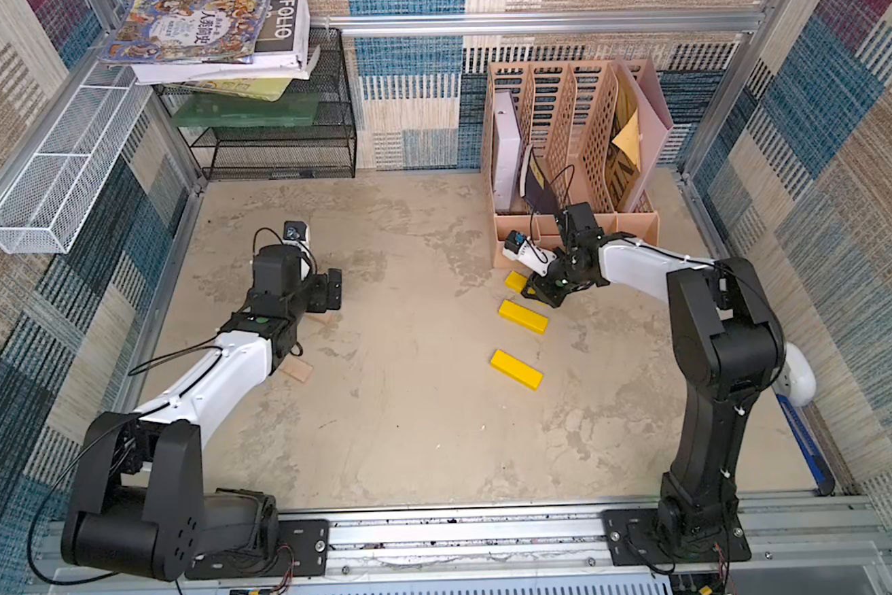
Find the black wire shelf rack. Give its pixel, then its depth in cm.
(327, 148), 121.2 cm
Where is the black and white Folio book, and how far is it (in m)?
(283, 50), 0.821 m
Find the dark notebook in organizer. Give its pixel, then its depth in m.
(541, 192), 1.099 m
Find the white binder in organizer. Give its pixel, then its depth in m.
(507, 132), 1.007 m
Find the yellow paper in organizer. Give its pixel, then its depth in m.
(628, 139), 0.923 m
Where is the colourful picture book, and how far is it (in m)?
(153, 28), 0.829 m
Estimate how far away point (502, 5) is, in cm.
95.2
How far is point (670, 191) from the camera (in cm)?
121.2
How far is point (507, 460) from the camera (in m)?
0.825
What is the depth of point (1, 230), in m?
0.658
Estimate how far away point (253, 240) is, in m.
0.694
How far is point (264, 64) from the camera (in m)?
0.809
